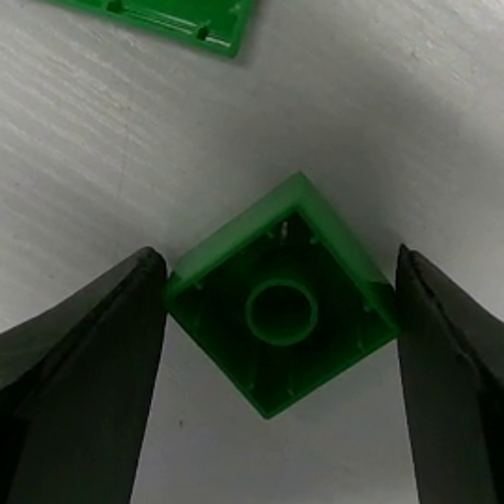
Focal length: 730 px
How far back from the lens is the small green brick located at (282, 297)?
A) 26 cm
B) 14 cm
B
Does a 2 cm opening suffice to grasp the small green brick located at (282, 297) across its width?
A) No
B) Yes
A
